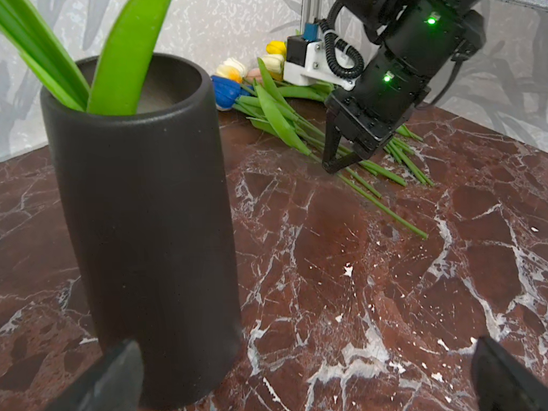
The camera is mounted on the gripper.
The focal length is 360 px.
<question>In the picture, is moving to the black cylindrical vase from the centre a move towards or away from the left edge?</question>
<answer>towards</answer>
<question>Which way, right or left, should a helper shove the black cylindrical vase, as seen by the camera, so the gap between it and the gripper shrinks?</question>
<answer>right</answer>
